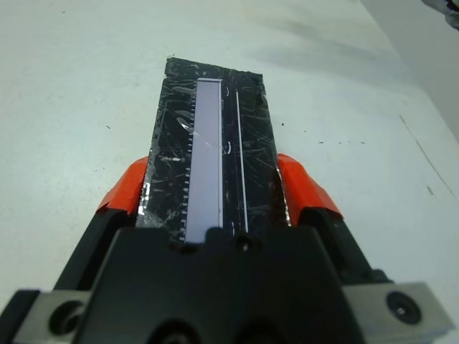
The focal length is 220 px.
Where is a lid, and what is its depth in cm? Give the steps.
Pixel: (211, 153)
Opposite edges: (151, 145), (277, 168)
Size in pixels = √((277 - 151)² + (168 - 145)²) = 128 px
True size ≈ 6.5 cm
Depth = focal length · true size / size in pixels = 220 · 6.5 / 128 = 11.2 cm
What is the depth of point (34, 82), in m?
0.155
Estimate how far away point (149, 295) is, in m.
0.046
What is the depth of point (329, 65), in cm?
23.7
